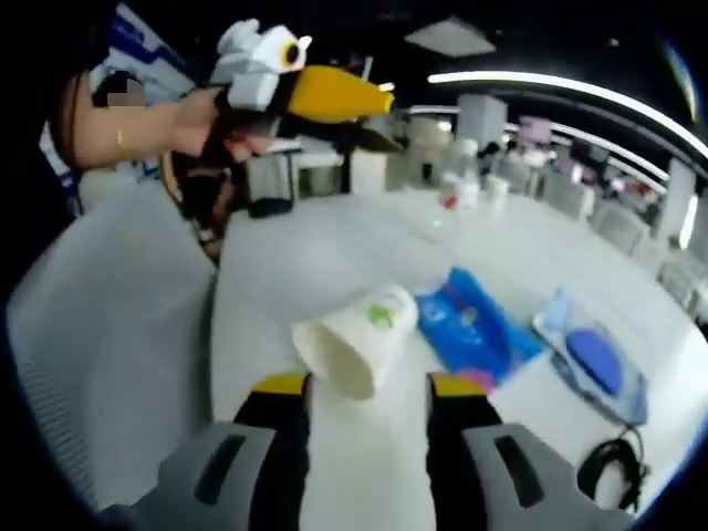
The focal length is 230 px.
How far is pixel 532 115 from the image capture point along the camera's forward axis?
3.595 m

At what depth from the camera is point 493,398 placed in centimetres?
15.3

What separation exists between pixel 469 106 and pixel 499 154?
3594mm

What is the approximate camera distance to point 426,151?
4909mm

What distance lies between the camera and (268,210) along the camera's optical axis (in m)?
0.451

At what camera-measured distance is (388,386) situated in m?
0.169

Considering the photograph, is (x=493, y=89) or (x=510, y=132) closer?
(x=493, y=89)

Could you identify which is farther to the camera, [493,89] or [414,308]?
[493,89]

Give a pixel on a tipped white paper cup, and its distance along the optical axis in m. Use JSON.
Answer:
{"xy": [356, 337], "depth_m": 0.136}

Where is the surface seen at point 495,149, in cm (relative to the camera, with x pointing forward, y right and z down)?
(229.8, 161.9, -148.1)

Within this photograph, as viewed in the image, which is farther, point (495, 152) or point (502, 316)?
point (495, 152)

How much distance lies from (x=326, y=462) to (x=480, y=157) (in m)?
3.222

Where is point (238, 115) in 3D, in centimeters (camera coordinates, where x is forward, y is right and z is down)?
(13.3, -9.6, -11.9)

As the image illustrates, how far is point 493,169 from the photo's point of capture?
7.600 feet

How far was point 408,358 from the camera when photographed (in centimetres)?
19.2

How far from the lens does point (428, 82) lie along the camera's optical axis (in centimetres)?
438.0

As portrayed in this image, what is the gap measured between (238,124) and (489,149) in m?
3.092

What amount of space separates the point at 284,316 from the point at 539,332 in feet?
0.900
